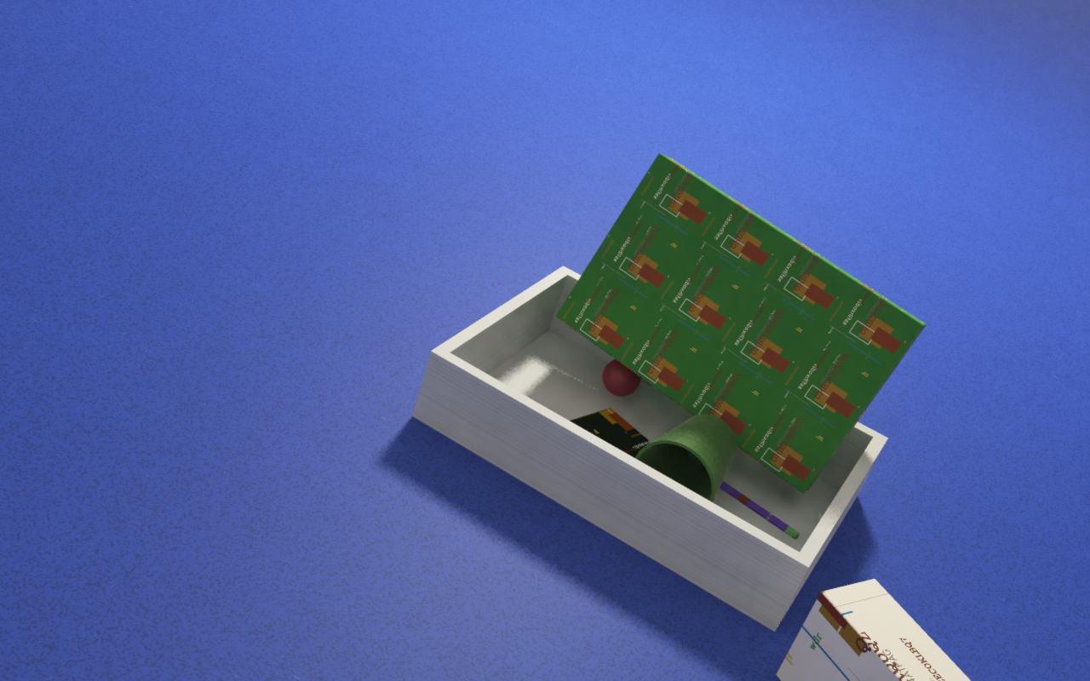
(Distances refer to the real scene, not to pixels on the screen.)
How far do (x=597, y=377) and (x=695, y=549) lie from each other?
0.291 m

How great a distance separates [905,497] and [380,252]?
627 millimetres

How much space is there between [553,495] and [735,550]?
0.173 meters

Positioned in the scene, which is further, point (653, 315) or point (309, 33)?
point (309, 33)

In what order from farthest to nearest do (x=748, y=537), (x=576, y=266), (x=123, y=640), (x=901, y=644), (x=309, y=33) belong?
1. (x=309, y=33)
2. (x=576, y=266)
3. (x=748, y=537)
4. (x=901, y=644)
5. (x=123, y=640)

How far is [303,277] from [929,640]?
2.365 ft

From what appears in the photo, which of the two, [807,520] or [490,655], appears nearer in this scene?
[490,655]

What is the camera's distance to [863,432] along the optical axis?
1.236 m

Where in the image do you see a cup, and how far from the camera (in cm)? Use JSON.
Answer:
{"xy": [703, 443], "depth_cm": 113.0}

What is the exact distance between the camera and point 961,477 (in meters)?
1.366

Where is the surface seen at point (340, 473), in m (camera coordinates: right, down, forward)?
(-0.175, 0.114, 1.078)

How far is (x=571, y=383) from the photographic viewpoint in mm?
1296

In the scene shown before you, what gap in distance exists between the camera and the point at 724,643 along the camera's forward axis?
40.77 inches

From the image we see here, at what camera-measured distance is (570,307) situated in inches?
49.91

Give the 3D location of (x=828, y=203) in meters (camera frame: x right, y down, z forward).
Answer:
(0.436, -0.212, 1.938)

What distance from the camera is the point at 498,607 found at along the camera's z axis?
99.7cm

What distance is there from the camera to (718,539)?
3.480ft

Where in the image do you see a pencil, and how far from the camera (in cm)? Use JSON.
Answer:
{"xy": [760, 510], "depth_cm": 119.2}

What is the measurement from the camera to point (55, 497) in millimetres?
961
